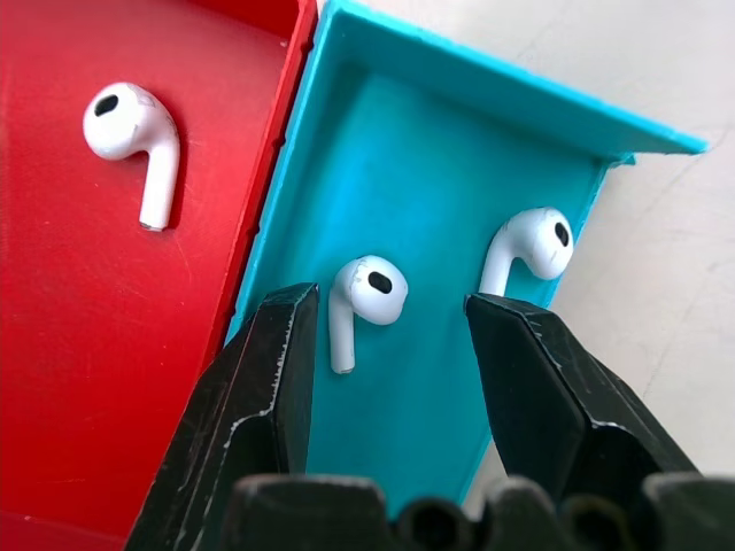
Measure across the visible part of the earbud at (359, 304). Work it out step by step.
Actual size ≈ 2.4 cm
Endpoints: (330, 338), (395, 265)
Apparent size = √((395 − 330)² + (338 − 265)²) = 98 px
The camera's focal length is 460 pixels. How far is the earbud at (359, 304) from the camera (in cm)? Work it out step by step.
Depth = focal length × actual size ÷ apparent size = 460 × 2.4 ÷ 98 = 11.3 cm
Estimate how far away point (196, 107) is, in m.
0.105
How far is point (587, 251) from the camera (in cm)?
11.6
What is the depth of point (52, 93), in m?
0.103
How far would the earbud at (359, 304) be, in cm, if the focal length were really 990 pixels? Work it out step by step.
Depth = focal length × actual size ÷ apparent size = 990 × 2.4 ÷ 98 = 24.2 cm
